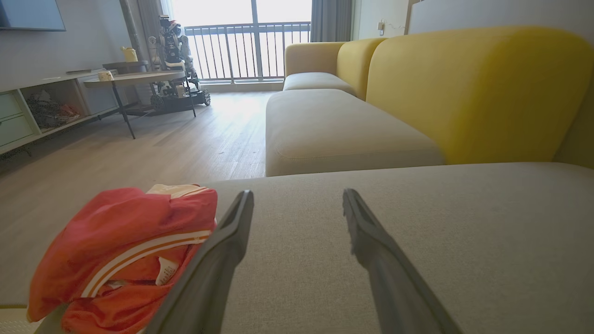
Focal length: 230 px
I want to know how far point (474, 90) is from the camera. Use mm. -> 624
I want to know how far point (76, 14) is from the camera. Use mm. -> 1893
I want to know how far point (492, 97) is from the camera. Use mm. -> 599
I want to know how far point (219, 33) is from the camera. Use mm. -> 3036
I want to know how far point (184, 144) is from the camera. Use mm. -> 1580
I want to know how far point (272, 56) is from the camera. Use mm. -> 3164
